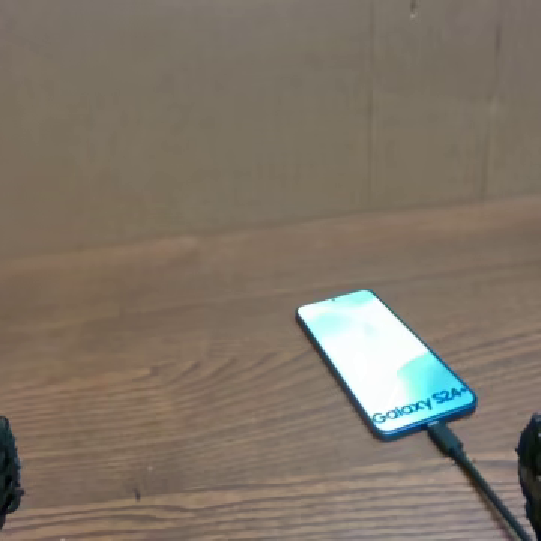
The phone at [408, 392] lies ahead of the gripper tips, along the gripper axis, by 191 mm.
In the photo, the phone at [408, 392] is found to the right of the gripper.
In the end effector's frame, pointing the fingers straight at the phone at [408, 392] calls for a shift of 105 mm to the right and 148 mm down.
